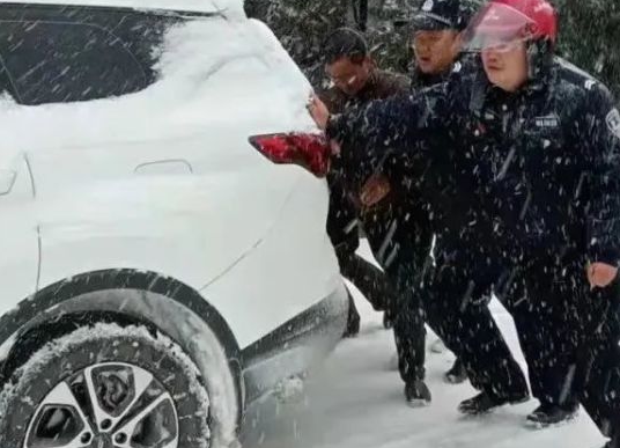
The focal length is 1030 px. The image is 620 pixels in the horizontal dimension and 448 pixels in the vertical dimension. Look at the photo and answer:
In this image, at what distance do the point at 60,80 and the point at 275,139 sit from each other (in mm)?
711

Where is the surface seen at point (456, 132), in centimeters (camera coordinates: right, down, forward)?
(52, -33, 366)

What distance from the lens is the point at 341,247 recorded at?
4.59 metres

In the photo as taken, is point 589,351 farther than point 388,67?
No

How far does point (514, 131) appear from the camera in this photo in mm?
3425

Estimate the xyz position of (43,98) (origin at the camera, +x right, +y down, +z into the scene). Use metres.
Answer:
(-0.79, -0.37, 3.06)

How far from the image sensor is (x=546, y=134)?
3332 millimetres

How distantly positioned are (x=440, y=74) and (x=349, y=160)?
1.84ft

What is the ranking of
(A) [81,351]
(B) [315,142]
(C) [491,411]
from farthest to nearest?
1. (C) [491,411]
2. (B) [315,142]
3. (A) [81,351]

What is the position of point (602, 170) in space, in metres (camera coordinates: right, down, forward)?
(0.92, -0.17, 3.22)

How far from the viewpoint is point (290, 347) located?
3435 mm

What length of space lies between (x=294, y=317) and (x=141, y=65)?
3.16ft

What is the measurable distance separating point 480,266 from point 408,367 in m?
0.83

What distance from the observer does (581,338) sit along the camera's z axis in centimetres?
344

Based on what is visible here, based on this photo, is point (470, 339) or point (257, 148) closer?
point (257, 148)

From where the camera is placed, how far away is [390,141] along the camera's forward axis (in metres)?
3.79

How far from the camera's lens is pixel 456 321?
13.3ft

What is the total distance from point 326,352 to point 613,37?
8124 mm

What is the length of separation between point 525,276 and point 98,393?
150 centimetres

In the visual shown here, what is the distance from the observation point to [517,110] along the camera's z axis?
3.42 metres

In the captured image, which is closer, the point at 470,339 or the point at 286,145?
the point at 286,145

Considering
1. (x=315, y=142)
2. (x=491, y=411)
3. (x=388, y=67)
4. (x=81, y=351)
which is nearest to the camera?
(x=81, y=351)

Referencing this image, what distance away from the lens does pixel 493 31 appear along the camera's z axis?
3322 millimetres
